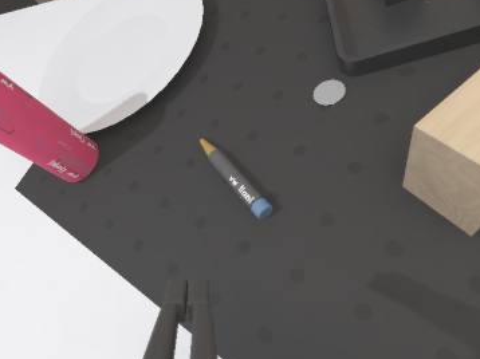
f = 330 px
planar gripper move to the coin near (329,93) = right by 11 centimetres, up by 8 centimetres
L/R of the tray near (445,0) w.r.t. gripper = right
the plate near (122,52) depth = 42 centimetres
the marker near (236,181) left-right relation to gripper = right
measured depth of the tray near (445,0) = 26 centimetres
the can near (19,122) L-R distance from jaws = left by 15 centimetres
